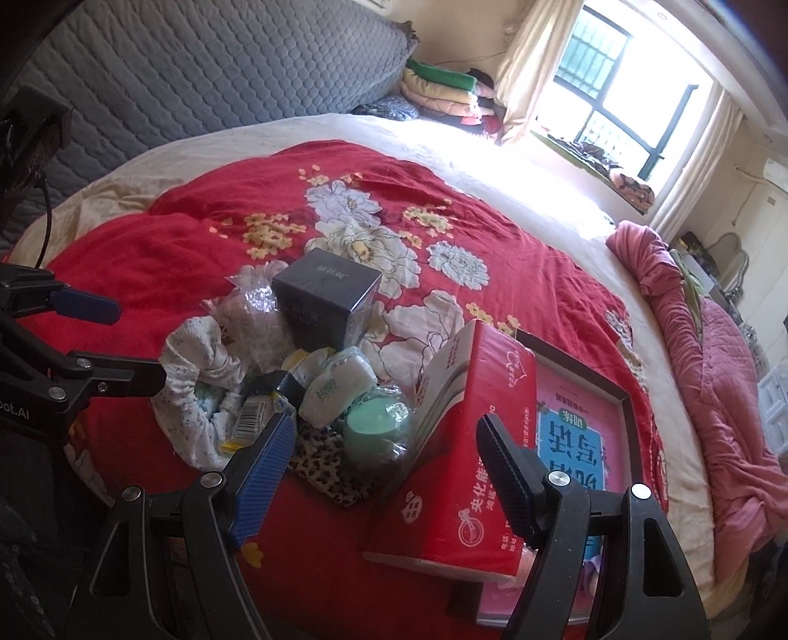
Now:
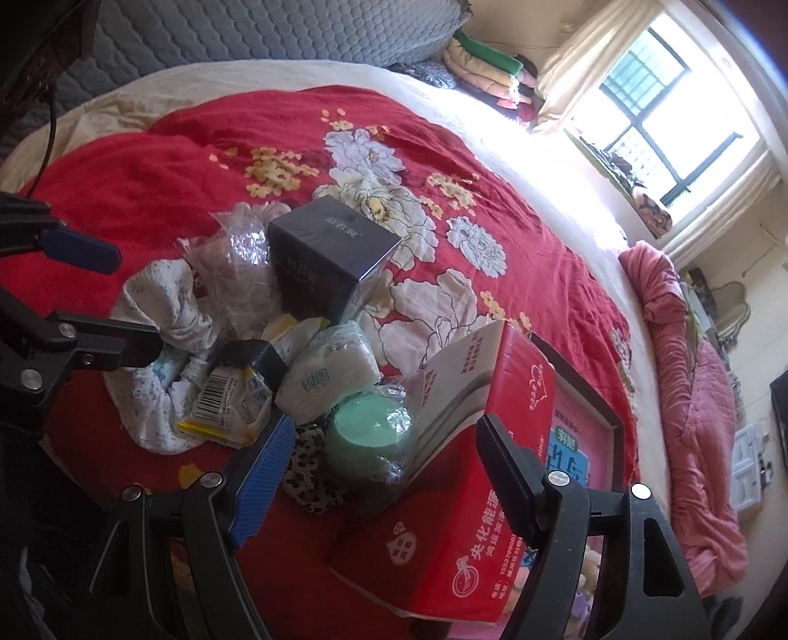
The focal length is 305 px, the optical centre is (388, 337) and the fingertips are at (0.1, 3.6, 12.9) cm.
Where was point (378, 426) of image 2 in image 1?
[381, 417]
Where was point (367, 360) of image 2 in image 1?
[364, 368]
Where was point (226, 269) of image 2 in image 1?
[246, 318]
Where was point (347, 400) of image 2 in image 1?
[354, 402]
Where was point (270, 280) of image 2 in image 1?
[281, 323]
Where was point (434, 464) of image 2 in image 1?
[430, 441]
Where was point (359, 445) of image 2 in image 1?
[367, 434]
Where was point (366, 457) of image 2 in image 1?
[374, 442]
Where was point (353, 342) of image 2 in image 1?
[351, 356]
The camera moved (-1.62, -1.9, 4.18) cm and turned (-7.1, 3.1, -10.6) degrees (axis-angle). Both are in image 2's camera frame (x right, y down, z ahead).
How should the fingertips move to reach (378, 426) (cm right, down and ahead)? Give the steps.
Same point in image 1: (381, 417)
Lens distortion: small
Corrected for the turn = (381, 417) rotated by (7.1, -3.1, 10.6) degrees = (354, 374)
Disparity in y = 374 − 426 = -52 px
Pixels from centre = 374 − 337 = 37 px
Depth = (focal length × move down − pixels from centre × move ahead) ÷ disparity = (305 × (-1.9) − 37 × 4.18) ÷ (-52) = (-579.5 − 154.66) ÷ (-52) = -734.16 ÷ (-52) = 14.1 cm
Right of the camera ≈ -0.5 cm
Down from the camera ≈ 4.3 cm
From the fingertips = (right, down, depth) − fingertips = (-0.5, 4.3, 14.1) − (0.1, 3.6, 12.9) = (-0.6, 0.7, 1.2) cm
Between the fingers? maybe
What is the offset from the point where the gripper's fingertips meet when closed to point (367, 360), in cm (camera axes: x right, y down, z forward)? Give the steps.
Same point in image 1: (364, 368)
Lens distortion: small
Corrected for the turn = (364, 368) rotated by (7.1, -3.1, 10.6) degrees = (346, 324)
Disparity in y = 324 − 360 = -36 px
Pixels from centre = 324 − 337 = -13 px
Depth = (focal length × move down − pixels from centre × move ahead) ÷ disparity = (305 × (-1.9) − (-13) × 4.18) ÷ (-36) = (-579.5 − (-54.34)) ÷ (-36) = -525.16 ÷ (-36) = 14.6 cm
Right of the camera = (x − centre x) × depth ÷ focal length = (367 − 388) × 14.6 ÷ 305 = -1.0 cm
Down from the camera = (y − centre y) × depth ÷ focal length = (360 − 337) × 14.6 ÷ 305 = 1.1 cm
From the fingertips = (right, down, depth) − fingertips = (-1.0, 1.1, 14.6) − (0.1, 3.6, 12.9) = (-1.1, -2.5, 1.7) cm
Between the fingers? no
